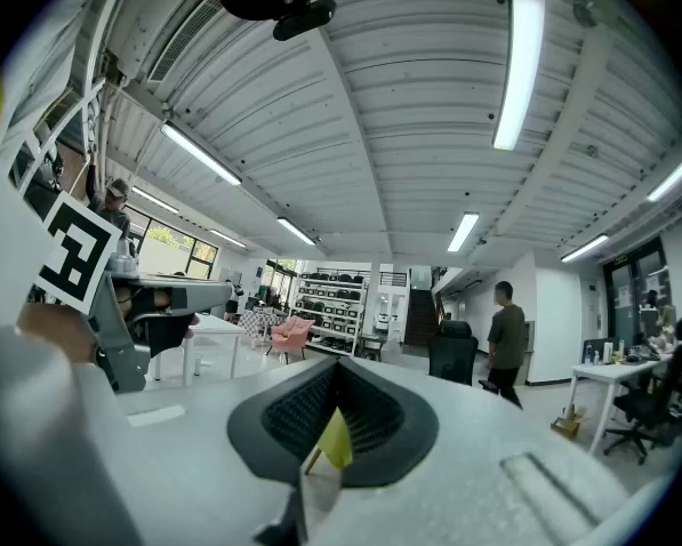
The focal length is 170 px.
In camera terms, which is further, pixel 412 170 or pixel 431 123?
pixel 412 170

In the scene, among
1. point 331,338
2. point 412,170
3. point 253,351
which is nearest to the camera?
point 412,170

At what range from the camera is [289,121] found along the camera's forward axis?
4.632 ft

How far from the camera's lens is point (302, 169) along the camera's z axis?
2114 mm

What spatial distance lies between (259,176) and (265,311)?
2559 millimetres

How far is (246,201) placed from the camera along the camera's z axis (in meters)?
2.997

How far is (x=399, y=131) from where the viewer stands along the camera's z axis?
54.34 inches

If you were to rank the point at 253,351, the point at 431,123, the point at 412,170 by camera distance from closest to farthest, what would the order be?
the point at 431,123 → the point at 412,170 → the point at 253,351

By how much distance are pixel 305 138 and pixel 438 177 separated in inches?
64.40

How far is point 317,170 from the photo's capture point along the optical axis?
2.107m

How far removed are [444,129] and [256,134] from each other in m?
1.999

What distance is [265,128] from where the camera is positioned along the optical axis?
4.889ft

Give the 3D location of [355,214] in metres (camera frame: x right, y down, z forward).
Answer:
(0.267, -1.061, 3.020)

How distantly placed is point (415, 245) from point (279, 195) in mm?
3019

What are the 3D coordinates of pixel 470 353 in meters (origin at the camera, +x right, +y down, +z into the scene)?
(1.247, 0.778, 1.361)

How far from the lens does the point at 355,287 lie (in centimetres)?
419.9

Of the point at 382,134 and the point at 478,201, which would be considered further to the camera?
the point at 478,201

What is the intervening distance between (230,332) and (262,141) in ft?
7.015

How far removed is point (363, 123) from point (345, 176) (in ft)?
2.662

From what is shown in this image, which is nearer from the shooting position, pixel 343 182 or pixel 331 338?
pixel 343 182

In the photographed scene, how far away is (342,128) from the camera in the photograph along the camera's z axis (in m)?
1.457

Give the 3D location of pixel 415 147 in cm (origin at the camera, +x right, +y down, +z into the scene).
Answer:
(78.4, -131.9, 151.4)

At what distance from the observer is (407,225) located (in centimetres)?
305.9
